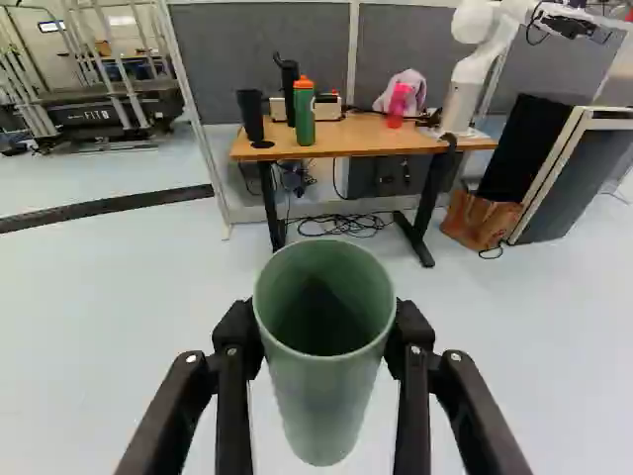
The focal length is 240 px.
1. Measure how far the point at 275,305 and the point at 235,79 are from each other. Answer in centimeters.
about 147.5 centimeters
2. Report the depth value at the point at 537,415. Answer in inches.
about 32.9 inches
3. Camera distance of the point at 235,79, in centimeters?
about 121.9 centimeters
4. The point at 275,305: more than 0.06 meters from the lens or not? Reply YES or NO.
YES
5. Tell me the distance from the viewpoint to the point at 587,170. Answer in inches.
about 48.9 inches
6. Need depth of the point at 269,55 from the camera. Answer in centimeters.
about 118.1 centimeters
